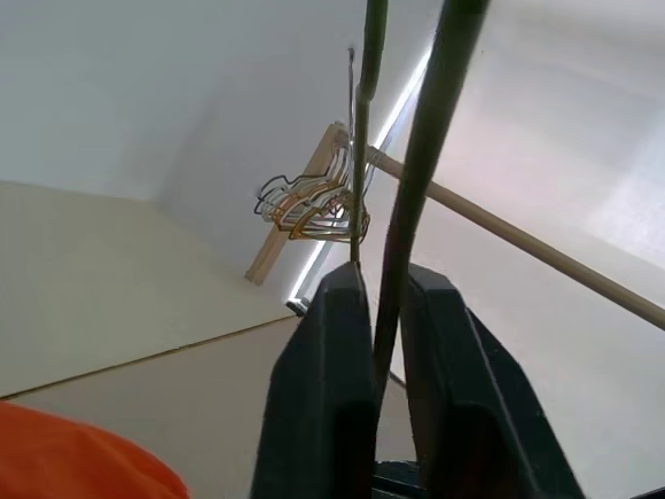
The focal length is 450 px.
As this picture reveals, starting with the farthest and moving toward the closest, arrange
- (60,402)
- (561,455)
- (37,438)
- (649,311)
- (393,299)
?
1. (649,311)
2. (60,402)
3. (37,438)
4. (393,299)
5. (561,455)

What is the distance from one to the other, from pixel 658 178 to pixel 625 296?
87.6 centimetres

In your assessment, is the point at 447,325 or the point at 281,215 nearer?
the point at 447,325

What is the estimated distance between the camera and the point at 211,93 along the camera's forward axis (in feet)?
2.84

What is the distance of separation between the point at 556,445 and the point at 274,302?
756mm

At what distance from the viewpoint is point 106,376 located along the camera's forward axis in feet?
1.27

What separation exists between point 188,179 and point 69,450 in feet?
2.47

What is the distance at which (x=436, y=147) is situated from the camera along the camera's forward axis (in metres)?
0.07

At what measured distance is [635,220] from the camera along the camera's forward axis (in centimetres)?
130.1

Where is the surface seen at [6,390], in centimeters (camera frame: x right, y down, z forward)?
(-23.3, 10.1, 31.8)

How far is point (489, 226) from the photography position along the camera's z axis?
2.460 feet

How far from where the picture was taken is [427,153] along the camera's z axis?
0.07 m

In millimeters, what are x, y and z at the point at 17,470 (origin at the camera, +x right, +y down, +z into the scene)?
(-156, 110, 220)

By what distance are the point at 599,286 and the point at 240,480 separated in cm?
56.9

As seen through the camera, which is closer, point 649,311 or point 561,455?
point 561,455

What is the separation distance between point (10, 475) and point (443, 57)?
0.27 m

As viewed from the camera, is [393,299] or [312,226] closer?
[393,299]

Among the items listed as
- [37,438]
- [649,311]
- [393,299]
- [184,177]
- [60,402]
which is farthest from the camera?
[184,177]

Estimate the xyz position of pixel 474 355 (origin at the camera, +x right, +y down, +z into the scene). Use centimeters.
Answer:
(2.1, 1.6, 6.8)

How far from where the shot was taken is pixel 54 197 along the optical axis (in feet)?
2.30

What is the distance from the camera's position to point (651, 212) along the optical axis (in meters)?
1.28

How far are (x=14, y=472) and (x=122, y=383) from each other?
0.571 feet

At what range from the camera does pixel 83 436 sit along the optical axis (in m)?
0.26
